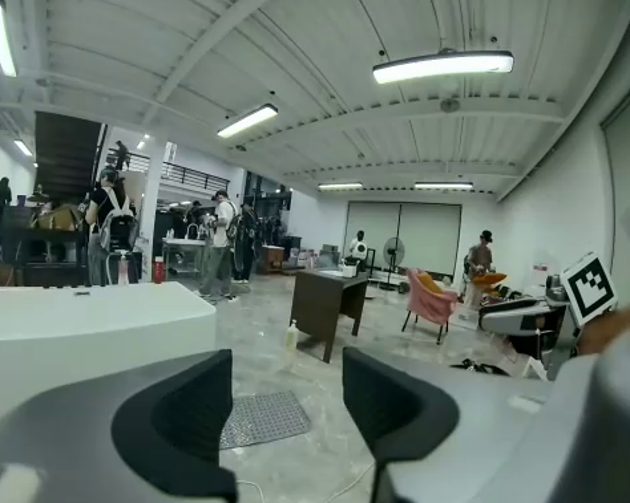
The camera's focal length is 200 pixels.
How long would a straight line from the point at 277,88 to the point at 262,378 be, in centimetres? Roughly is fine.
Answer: Roughly 311cm.
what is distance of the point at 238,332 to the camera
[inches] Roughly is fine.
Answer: The point at 238,332 sits about 75in away.
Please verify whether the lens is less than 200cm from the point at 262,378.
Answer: Yes.
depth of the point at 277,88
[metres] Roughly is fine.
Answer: Close to 2.09m.
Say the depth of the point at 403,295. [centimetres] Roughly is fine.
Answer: It's about 494cm away.
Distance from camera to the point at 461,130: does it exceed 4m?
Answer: No.
